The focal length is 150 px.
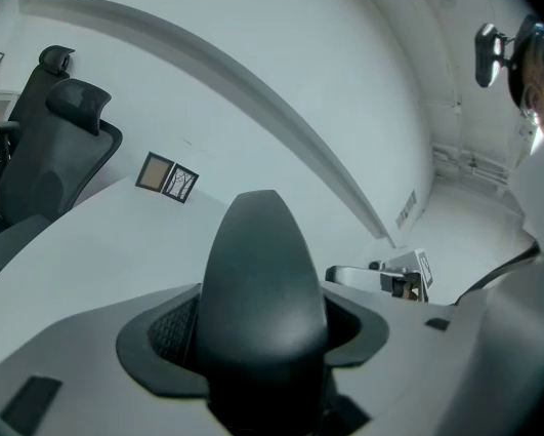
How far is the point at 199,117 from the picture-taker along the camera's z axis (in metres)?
0.670

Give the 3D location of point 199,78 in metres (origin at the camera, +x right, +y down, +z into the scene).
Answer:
(-0.359, -0.723, 0.570)

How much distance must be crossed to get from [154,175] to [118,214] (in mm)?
247

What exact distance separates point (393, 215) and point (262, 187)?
163.3cm

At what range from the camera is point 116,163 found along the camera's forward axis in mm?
565

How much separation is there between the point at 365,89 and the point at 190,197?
4.393 feet

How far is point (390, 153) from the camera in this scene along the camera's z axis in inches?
45.70

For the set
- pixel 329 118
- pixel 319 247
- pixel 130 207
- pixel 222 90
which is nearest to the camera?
pixel 130 207

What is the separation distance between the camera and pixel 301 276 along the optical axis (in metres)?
0.086

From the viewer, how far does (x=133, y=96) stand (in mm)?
470

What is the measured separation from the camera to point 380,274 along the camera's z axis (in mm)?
155

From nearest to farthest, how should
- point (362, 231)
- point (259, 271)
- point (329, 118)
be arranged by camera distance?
point (259, 271) < point (329, 118) < point (362, 231)

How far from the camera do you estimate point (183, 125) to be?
0.658 m

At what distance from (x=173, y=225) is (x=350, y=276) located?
1.632ft

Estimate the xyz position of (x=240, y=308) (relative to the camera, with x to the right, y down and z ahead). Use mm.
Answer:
(-16, 47, 73)

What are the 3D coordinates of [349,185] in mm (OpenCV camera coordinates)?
(661, -272, 1233)

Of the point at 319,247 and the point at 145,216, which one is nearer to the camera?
the point at 145,216

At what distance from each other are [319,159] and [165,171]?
3.164 feet

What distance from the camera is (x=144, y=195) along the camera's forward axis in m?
0.451

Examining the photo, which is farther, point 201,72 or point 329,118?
point 329,118

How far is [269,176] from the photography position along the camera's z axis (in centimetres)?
98.4

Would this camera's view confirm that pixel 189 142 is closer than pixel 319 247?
Yes

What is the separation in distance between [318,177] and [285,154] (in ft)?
1.082
